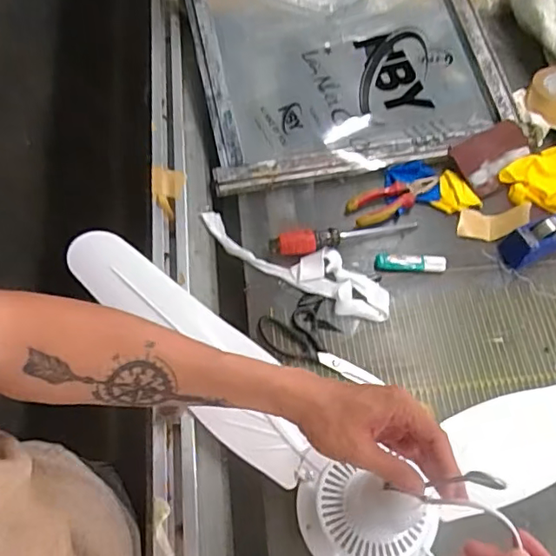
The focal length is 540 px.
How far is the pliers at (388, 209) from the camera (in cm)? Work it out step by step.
Opposite edges: (345, 209), (438, 182)
True span parallel to the image plane ≈ 15.5 cm
Span in pixels = √((438 − 345)² + (209 − 182)²) = 97 px
Depth = focal length × true span ÷ span in pixels = 540 × 15.5 ÷ 97 = 86.3 cm
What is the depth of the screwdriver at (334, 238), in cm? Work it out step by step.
Opposite edges: (275, 237), (414, 229)
True span parallel to the image plane ≈ 21.1 cm
Span in pixels = √((414 − 275)² + (237 − 229)²) = 139 px
Depth = focal length × true span ÷ span in pixels = 540 × 21.1 ÷ 139 = 82.0 cm
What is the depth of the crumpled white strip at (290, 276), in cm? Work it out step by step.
Opposite edges: (199, 213), (388, 318)
True span parallel to the image plane ≈ 32.0 cm
Span in pixels = √((388 − 199)² + (318 − 213)²) = 216 px
Depth = focal length × true span ÷ span in pixels = 540 × 32.0 ÷ 216 = 80.0 cm
